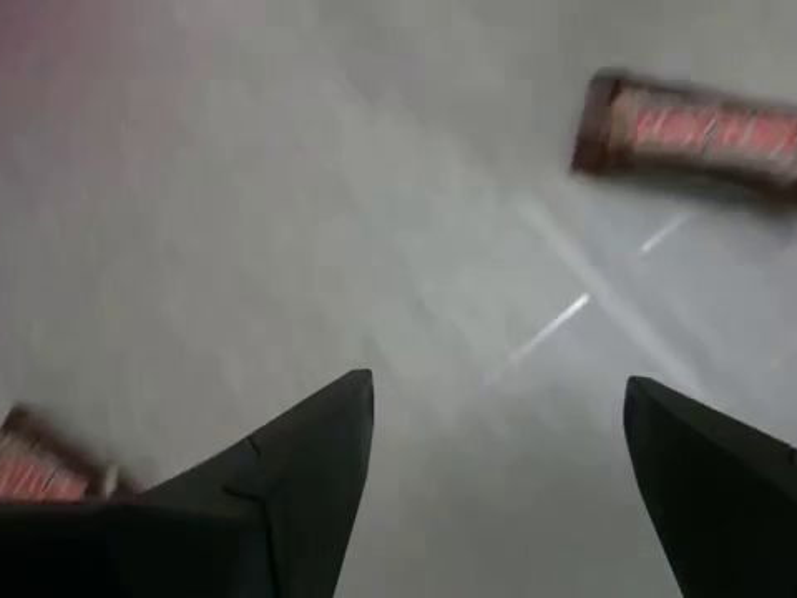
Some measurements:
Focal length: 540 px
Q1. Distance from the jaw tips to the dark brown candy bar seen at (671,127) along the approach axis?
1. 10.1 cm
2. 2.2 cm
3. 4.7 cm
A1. 1

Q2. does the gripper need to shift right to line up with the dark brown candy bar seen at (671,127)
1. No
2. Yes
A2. 2

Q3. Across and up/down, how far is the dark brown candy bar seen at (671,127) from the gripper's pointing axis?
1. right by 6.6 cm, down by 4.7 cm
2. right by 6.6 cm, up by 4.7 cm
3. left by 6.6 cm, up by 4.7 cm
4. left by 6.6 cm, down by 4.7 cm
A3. 2

